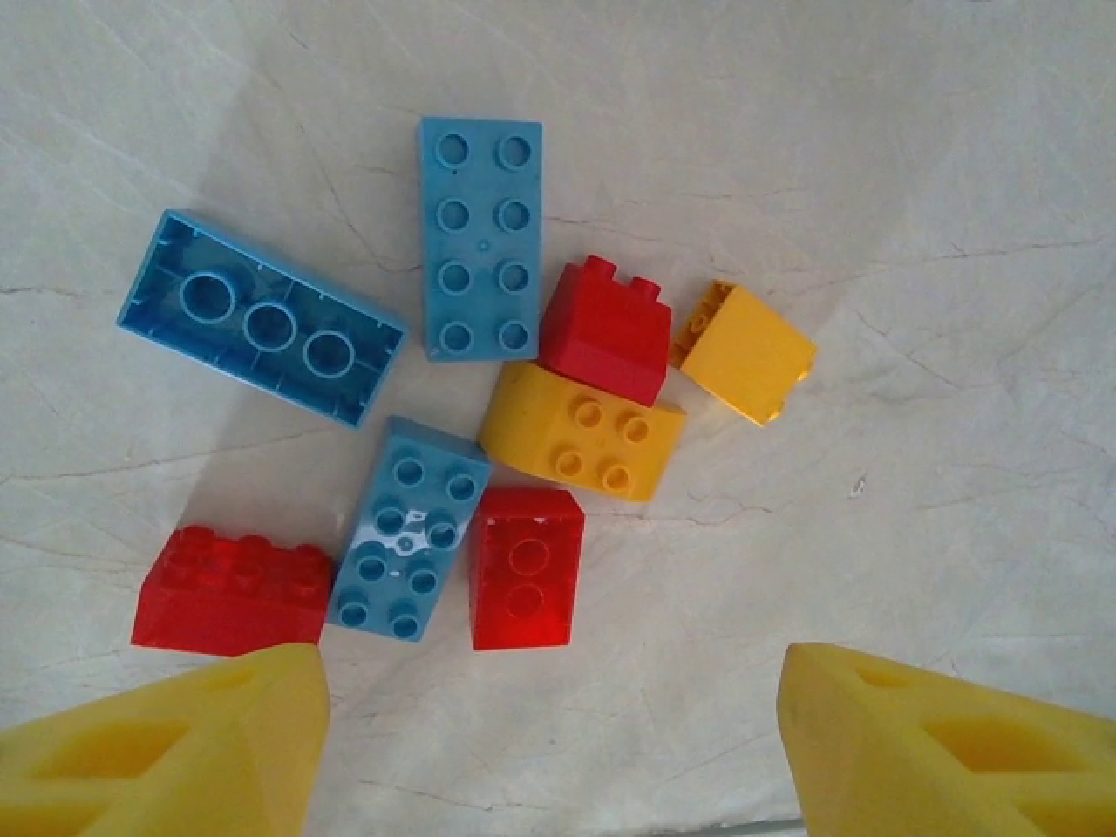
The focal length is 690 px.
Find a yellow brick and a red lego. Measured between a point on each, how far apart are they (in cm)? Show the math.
Yellow brick: at (555, 428), depth: about 20.5 cm
Red lego: at (227, 597), depth: about 18.5 cm
Offset across the image: about 10.0 cm
Depth offset = 20.5 - 18.5 = 2.0 cm
Straight-line distance = sqrt(offset across the image^2 + depth offset^2) = sqrt(10.0^2 + 2.0^2) = 10.2 cm
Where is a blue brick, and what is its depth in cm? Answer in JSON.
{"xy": [215, 297], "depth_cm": 17.2}
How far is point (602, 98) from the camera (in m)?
0.198
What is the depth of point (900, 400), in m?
0.255
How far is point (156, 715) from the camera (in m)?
0.070
